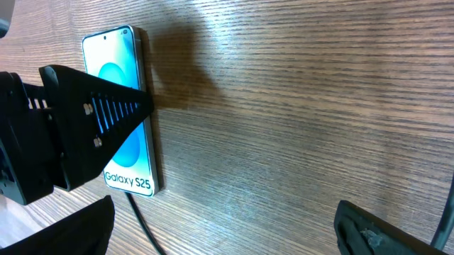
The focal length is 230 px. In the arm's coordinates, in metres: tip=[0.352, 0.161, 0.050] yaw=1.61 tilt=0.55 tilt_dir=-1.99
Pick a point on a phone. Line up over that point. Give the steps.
Phone: at (111, 47)
Going straight down, the gripper lands at: (271, 165)
Offset right in the image ~ -0.138 m
Offset up in the image ~ 0.080 m
Image right, in the arm's axes = (cos(yaw), sin(yaw)) = (cos(1.61), sin(1.61)) = (-0.039, 0.999)
Image up, in the arm's axes = (-sin(yaw), cos(yaw)) = (-0.999, -0.039)
Move = offset right * image right + offset up * image up = -0.138 * (-0.039, 0.999) + 0.080 * (-0.999, -0.039) = (-0.075, -0.141) m
New position = tip + move = (0.352, 0.161) + (-0.075, -0.141) = (0.277, 0.020) m
Length of the move = sqrt((-0.075)**2 + (-0.141)**2) = 0.160 m
Already lined up (within 0.02 m)? 0.160 >= 0.02, so no
